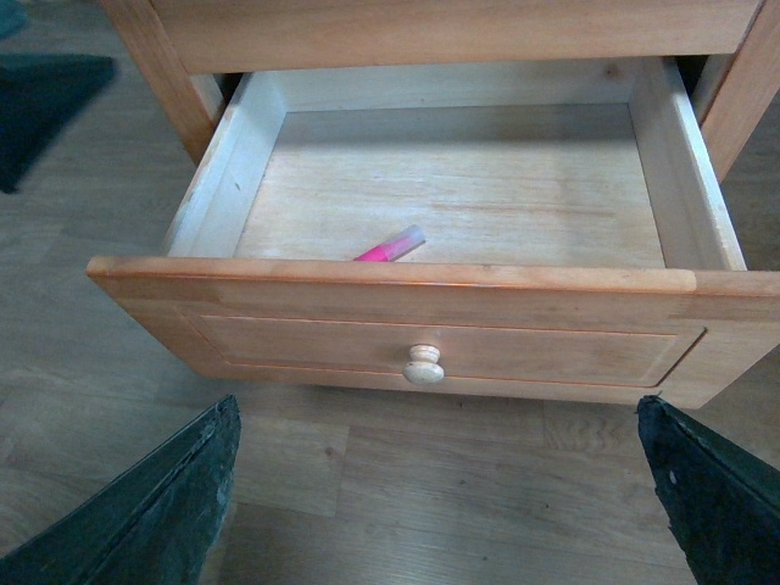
Given the location of the round knob at (423, 363), the move that brings the open drawer at (549, 278) there in camera terms is 5.5 cm to the left, 4.8 cm down and 6.2 cm forward.
The photo shows the pink marker at (390, 246), relative to the open drawer at (549, 278), on the left.
the open drawer at (549, 278) is the destination; in depth from the camera, the pink marker at (390, 246) goes closer
Vertical direction in the photo, the round knob at (423, 363) to the pink marker at (390, 246): up.
